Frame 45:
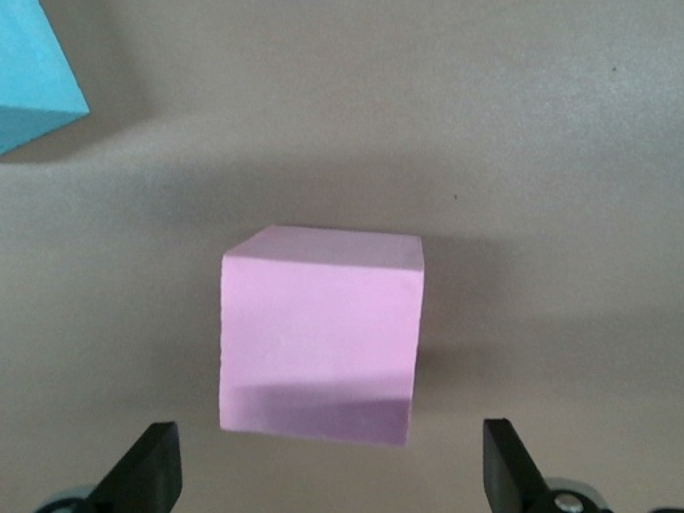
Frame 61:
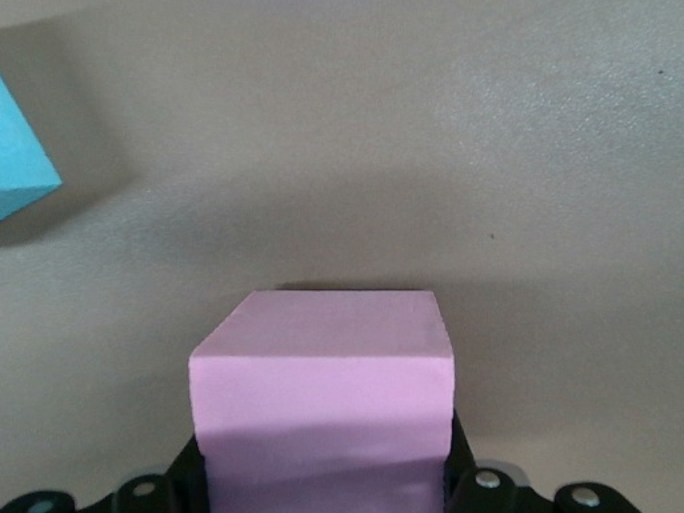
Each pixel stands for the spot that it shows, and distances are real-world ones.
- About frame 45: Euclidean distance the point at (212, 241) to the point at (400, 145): 8.9 cm
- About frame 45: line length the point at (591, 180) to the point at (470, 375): 9.4 cm
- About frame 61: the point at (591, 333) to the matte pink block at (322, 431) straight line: 11.0 cm
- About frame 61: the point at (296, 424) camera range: 12.1 cm
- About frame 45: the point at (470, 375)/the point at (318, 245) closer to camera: the point at (318, 245)
